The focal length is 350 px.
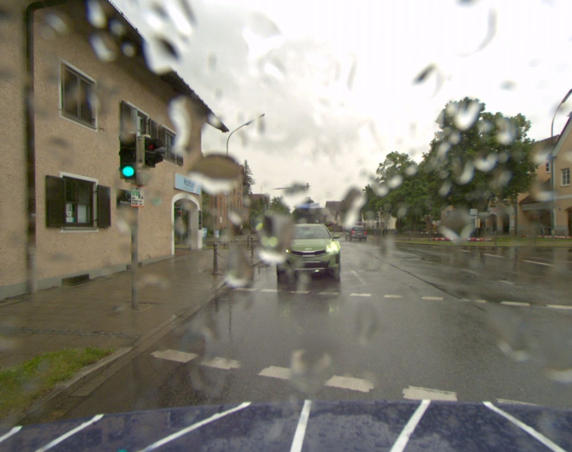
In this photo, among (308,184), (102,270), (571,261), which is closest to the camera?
(102,270)

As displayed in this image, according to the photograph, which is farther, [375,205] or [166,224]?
[375,205]

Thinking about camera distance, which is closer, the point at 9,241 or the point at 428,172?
the point at 9,241

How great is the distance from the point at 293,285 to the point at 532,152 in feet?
94.7

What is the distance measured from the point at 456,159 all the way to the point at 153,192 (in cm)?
2776

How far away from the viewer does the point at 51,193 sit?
814cm

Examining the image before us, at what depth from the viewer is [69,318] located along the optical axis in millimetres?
6302

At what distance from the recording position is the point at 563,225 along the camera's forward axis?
3163 centimetres

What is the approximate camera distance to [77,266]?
904 centimetres

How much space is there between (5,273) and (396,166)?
59668 mm

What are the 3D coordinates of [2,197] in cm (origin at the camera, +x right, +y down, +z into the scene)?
(-532, -54, 702)

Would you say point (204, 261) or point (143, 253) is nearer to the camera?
point (143, 253)

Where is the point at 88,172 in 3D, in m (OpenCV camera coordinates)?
(-5.08, -1.39, 9.49)

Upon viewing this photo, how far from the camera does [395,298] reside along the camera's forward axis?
7.27 m

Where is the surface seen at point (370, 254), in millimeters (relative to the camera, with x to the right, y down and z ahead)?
(4352, 1453, 17226)

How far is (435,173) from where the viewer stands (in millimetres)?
32347

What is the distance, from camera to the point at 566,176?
3190cm

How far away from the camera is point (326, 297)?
7733 mm

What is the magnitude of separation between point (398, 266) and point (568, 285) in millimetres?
29970

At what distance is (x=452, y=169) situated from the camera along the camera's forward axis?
2955 cm

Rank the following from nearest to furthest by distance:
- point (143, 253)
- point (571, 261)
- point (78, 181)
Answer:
point (78, 181) < point (143, 253) < point (571, 261)

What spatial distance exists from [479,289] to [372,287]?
2531 millimetres

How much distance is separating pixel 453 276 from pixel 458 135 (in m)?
26.6
